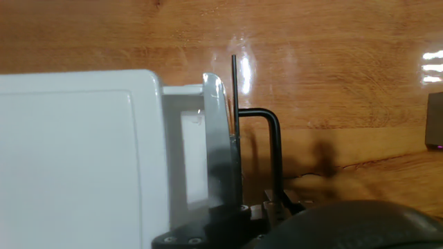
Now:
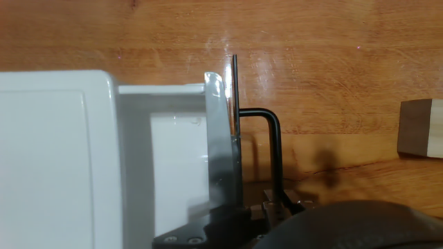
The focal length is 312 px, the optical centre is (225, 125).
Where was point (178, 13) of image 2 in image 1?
[203, 10]
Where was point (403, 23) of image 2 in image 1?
[430, 15]
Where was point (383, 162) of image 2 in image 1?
[411, 155]
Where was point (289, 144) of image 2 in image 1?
[317, 139]
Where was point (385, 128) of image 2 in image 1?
[413, 120]
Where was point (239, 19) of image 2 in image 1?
[264, 15]
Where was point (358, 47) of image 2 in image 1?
[385, 39]
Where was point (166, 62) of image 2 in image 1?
[192, 60]
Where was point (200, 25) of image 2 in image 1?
[225, 21]
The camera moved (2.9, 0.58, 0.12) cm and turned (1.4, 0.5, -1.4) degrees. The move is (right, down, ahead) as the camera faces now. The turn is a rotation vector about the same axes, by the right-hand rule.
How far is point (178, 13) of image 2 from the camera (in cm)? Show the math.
Match in image 1: (203, 10)
Lens distortion: small
Corrected for the turn = (203, 10) rotated by (-1.4, -0.5, 1.4) degrees = (203, 18)
Parallax in x = 203 - 178 = 25 px
Pixels from centre = 203 - 225 = -22 px
Depth = (focal length * move right - pixels from centre * move ahead) / parallax = (312 * 2.9 - (-22) * 0.12) / 25 = (904.8 - (-2.64)) / 25 = 907.44 / 25 = 36.3 cm
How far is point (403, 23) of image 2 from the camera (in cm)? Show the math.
Match in image 1: (430, 15)
Lens distortion: small
Corrected for the turn = (430, 15) rotated by (-1.4, -0.5, 1.4) degrees = (427, 29)
Parallax in x = 427 - 403 = 24 px
Pixels from centre = 427 - 225 = 202 px
Depth = (focal length * move right - pixels from centre * move ahead) / parallax = (312 * 2.9 - 202 * 0.12) / 24 = (904.8 - 24.24) / 24 = 880.56 / 24 = 36.7 cm
